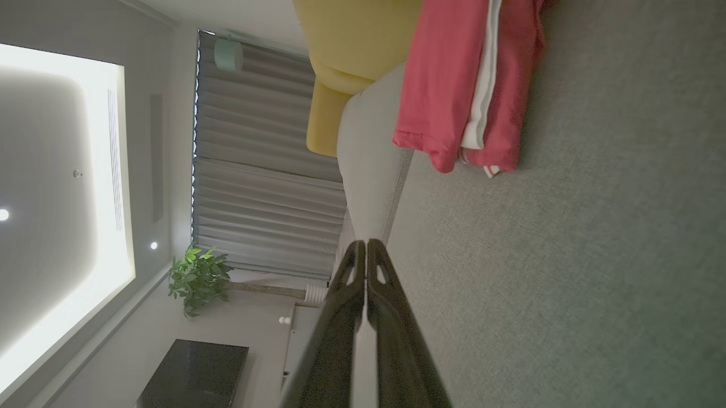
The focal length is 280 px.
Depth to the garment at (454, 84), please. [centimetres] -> 19.7
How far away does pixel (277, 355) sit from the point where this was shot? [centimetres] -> 290.0
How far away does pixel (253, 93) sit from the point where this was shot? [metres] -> 3.313
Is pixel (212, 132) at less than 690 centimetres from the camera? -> yes
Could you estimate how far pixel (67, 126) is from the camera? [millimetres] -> 2121
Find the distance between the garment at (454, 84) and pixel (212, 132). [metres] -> 3.927
